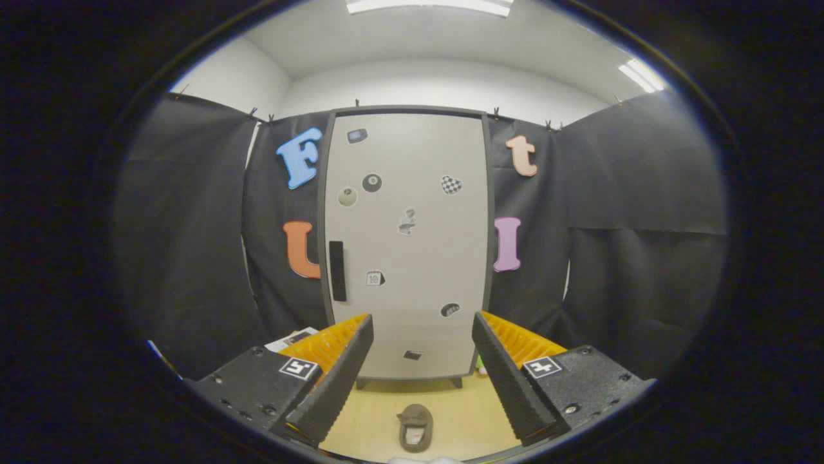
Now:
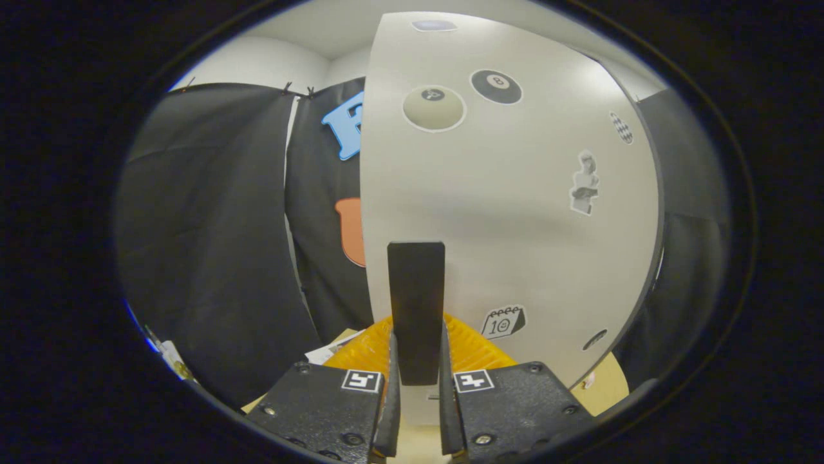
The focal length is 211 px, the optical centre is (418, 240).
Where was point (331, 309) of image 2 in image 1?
[279, 313]
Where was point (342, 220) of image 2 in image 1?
[289, 239]
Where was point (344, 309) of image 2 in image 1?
[291, 312]
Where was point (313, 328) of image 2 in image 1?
[264, 331]
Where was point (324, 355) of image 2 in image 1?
[280, 345]
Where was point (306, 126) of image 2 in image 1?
[263, 153]
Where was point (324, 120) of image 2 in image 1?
[279, 150]
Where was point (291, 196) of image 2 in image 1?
[247, 216]
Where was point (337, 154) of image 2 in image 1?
[287, 183]
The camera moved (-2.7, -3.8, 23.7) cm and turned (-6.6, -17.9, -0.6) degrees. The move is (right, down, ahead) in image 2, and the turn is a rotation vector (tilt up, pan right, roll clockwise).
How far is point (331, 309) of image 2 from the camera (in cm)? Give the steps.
In image 1: (279, 313)
Lens distortion: too large to triangulate
Estimated depth ≈ 90.5 cm
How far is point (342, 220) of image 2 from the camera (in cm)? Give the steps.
In image 1: (289, 239)
Lens distortion: too large to triangulate
Estimated depth ≈ 82.3 cm
